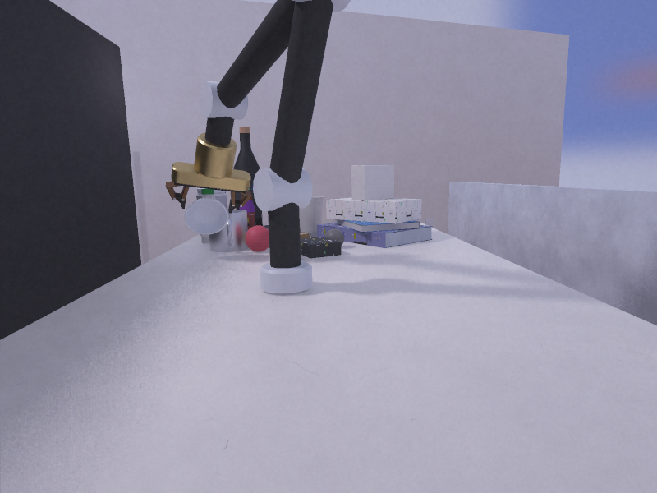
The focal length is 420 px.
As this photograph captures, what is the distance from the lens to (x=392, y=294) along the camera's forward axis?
1.860 ft

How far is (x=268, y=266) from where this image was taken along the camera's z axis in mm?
595

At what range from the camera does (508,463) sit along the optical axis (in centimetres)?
23.5

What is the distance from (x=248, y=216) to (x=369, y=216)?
1.145 feet

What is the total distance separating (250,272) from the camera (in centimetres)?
71.7

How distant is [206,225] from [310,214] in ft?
1.28

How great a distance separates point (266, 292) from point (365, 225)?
1.337 ft

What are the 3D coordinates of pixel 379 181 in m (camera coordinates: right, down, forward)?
(0.122, -0.156, 1.015)

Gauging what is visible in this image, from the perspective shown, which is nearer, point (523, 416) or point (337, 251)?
point (523, 416)

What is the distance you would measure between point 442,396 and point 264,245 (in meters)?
0.63

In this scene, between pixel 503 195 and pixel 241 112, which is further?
pixel 503 195

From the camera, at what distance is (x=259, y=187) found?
57.4cm

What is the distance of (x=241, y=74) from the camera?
1.995 ft

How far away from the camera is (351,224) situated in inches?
39.39

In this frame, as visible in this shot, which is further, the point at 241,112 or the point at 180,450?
the point at 241,112

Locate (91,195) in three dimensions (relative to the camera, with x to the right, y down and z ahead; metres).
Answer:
(-0.612, -0.130, 1.086)

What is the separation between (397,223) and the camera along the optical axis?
947 millimetres
